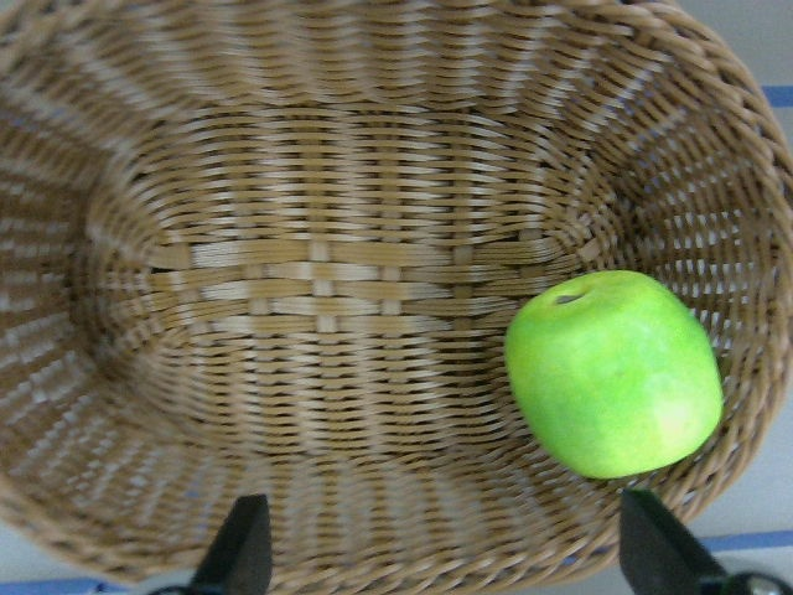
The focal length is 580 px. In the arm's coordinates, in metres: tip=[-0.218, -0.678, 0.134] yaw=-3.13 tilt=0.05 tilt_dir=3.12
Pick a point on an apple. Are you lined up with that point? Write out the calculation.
Apple: at (613, 371)
Going straight down, the gripper lands at: (412, 388)
Offset right in the image ~ 0.070 m
Offset up in the image ~ 0.023 m
Image right, in the arm's axes = (cos(yaw), sin(yaw)) = (cos(-3.13), sin(-3.13)) = (-1.000, -0.012)
Image up, in the arm's axes = (-sin(yaw), cos(yaw)) = (0.012, -1.000)
Move = offset right * image right + offset up * image up = 0.070 * (-1.000, -0.012) + 0.023 * (0.012, -1.000) = (-0.070, -0.024) m
Target = tip + move = (-0.218, -0.678) + (-0.070, -0.024) = (-0.288, -0.702) m
Length of the move = sqrt((-0.070)**2 + (-0.024)**2) = 0.074 m
Lined up (within 0.02 m)? 0.074 >= 0.02, so no
